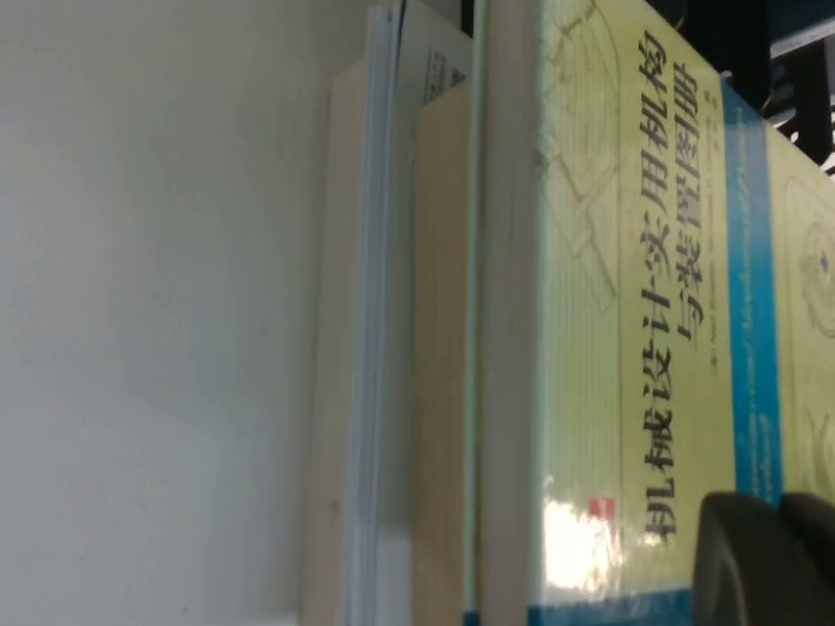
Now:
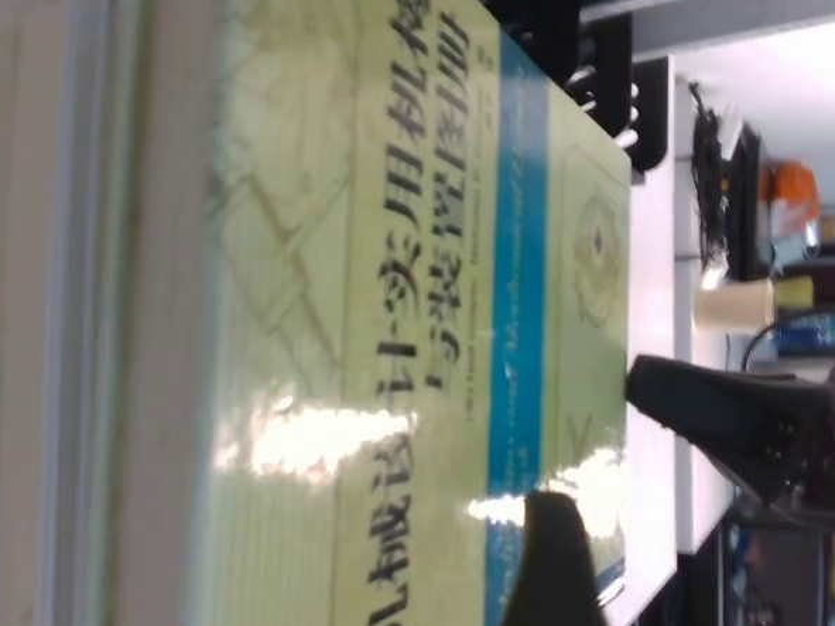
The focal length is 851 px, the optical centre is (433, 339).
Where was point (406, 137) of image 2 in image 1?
[654, 147]
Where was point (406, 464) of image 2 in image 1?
[666, 386]
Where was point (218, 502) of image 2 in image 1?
[548, 358]
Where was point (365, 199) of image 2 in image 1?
[628, 185]
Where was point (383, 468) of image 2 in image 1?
[650, 382]
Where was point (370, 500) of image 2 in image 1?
[642, 402]
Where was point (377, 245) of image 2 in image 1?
[638, 218]
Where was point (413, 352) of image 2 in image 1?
[667, 304]
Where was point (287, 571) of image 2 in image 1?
[591, 424]
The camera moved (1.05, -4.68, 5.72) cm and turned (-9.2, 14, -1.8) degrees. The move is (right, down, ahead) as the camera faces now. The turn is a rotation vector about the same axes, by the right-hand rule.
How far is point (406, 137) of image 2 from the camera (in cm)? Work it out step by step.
In image 1: (654, 147)
Lens distortion: small
With the camera's turn undone = (654, 147) rotated by (9.2, -14, 1.8) degrees = (455, 10)
Parallax in y = 10 − 137 = -127 px
Pixels from centre = 10 − 339 = -329 px
Depth = (focal length × move down − pixels from centre × move ahead) / parallax = (851 × (-4.68) − (-329) × 5.72) / (-127) = (-3982.68 − (-1881.88)) / (-127) = -2100.8 / (-127) = 16.5 cm
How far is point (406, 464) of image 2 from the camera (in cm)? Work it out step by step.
In image 1: (666, 386)
Lens distortion: small
With the camera's turn undone = (666, 386) rotated by (9.2, -14, 1.8) degrees = (453, 253)
Parallax in y = 253 − 464 = -211 px
Pixels from centre = 253 − 339 = -86 px
Depth = (focal length × move down − pixels from centre × move ahead) / parallax = (851 × (-4.68) − (-86) × 5.72) / (-211) = (-3982.68 − (-491.92)) / (-211) = -3490.76 / (-211) = 16.5 cm
